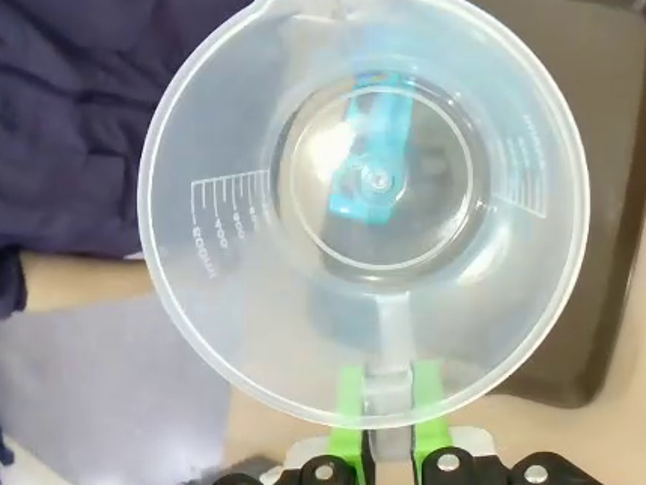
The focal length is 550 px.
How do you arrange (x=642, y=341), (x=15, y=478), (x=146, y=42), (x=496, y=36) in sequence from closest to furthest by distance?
(x=496, y=36), (x=642, y=341), (x=146, y=42), (x=15, y=478)

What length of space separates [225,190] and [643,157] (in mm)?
408

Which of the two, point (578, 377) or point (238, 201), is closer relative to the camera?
point (238, 201)

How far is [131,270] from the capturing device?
687 mm

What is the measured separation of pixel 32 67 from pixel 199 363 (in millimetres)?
1480

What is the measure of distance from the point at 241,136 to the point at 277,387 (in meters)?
0.062

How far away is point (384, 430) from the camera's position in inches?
4.64

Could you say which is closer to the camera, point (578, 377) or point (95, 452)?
point (578, 377)

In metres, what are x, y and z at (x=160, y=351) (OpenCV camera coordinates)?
(-0.575, 0.382, 1.845)

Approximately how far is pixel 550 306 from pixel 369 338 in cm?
5.7

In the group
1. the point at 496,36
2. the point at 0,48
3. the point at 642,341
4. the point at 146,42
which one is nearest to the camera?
the point at 496,36

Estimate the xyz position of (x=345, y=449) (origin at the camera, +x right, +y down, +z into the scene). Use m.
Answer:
(0.005, 0.044, 0.111)

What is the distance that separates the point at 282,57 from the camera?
12.2cm

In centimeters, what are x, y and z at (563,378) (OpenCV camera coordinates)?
(22.0, 12.5, 45.6)

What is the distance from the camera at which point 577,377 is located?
0.450m

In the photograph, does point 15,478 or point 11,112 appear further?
point 15,478

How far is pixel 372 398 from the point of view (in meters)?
0.120

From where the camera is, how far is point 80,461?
6.913 feet

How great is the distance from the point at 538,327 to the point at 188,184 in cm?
8.3

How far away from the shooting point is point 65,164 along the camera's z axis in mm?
480

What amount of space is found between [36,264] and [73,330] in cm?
167.0

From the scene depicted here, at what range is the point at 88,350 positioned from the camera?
2.018m

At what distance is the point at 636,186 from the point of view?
0.417 m
